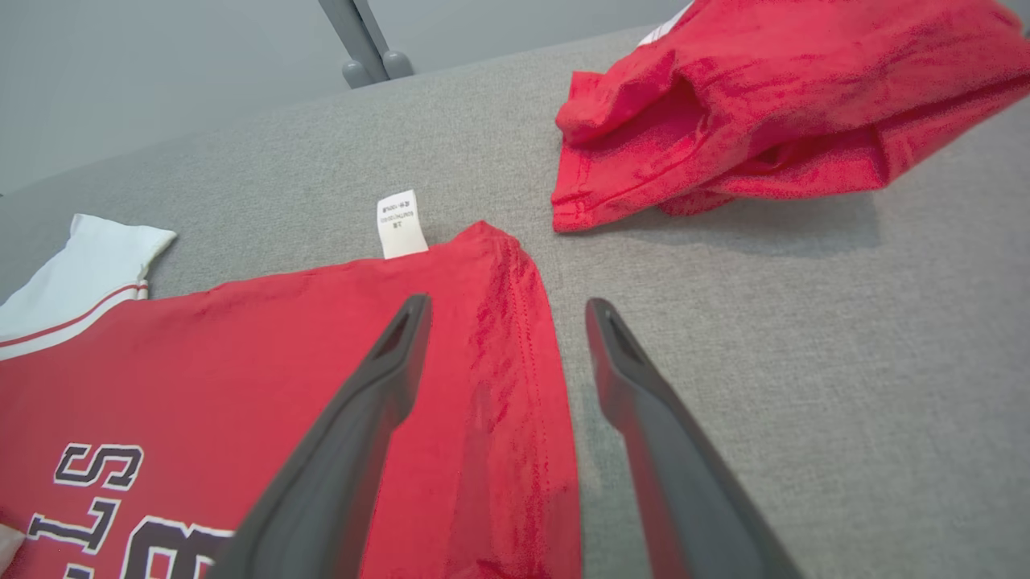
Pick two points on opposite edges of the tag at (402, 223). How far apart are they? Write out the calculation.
Physical size ≈ 2.3 cm
Edge pixels: (378, 230), (419, 220)
Apparent size = √((419 - 378)² + (230 - 220)²) = 42 px
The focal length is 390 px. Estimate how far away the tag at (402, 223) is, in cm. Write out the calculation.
Distance from the camera = focal length × physical size / apparent size = 390 × 2.3 / 42 = 21.4 cm
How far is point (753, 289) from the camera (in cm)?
17.8
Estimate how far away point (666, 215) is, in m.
0.203
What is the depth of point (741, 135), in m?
0.138
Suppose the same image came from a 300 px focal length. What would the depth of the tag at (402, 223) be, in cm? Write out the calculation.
Distance from the camera = focal length × physical size / apparent size = 300 × 2.3 / 42 = 16.4 cm
